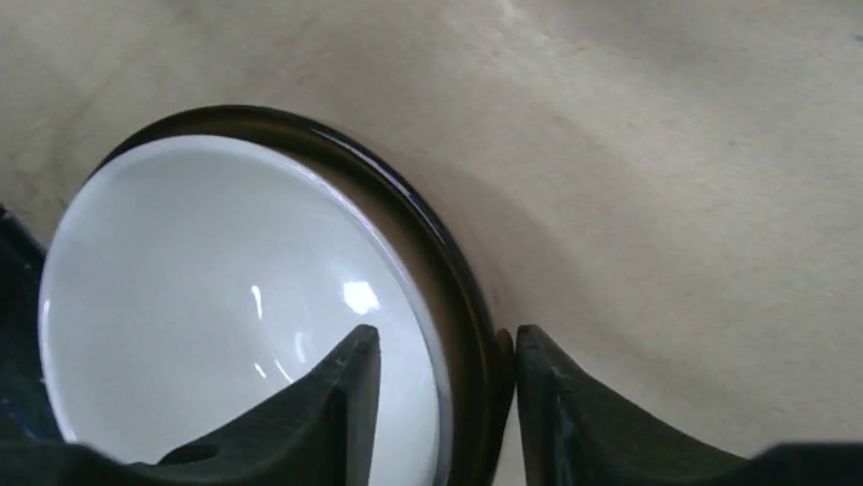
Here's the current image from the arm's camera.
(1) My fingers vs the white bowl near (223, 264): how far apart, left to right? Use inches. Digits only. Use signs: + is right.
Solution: -2.4
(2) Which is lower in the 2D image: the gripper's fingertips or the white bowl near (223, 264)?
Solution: the gripper's fingertips
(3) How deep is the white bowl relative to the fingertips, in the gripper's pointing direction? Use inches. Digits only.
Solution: 0.9
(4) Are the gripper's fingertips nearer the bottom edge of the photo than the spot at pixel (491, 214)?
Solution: yes
